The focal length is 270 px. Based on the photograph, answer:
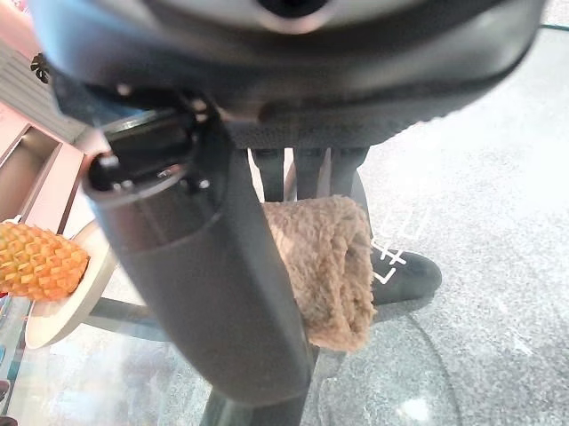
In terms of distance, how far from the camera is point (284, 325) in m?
0.075

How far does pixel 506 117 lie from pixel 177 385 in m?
0.925

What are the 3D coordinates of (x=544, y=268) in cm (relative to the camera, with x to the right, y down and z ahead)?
(37.8, 6.6, 38.4)

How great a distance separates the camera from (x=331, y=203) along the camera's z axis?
0.312ft

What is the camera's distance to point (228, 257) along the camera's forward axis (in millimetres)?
58

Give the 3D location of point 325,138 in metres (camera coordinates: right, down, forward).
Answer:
(0.011, -0.022, 0.070)

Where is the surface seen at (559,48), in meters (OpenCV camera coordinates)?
(0.553, -0.349, 0.516)

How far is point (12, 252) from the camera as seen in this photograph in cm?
32.5

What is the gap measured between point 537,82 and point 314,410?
75.0 cm

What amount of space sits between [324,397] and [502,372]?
27.3cm

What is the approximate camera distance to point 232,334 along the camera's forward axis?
6.8cm

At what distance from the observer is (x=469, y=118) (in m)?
0.562

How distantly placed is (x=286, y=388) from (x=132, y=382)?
0.888 m

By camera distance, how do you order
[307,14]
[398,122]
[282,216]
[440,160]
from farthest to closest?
[440,160], [282,216], [398,122], [307,14]

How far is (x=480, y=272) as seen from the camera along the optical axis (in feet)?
1.398

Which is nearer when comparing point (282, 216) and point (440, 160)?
point (282, 216)

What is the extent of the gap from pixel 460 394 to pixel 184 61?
19.70 inches

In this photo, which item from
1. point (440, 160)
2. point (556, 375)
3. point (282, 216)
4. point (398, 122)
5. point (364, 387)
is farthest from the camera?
point (440, 160)

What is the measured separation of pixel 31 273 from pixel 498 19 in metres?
0.463

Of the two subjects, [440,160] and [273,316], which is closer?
[273,316]

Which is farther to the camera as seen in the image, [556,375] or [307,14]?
[556,375]

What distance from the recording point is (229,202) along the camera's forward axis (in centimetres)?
5.5

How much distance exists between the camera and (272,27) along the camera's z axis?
0.136ft
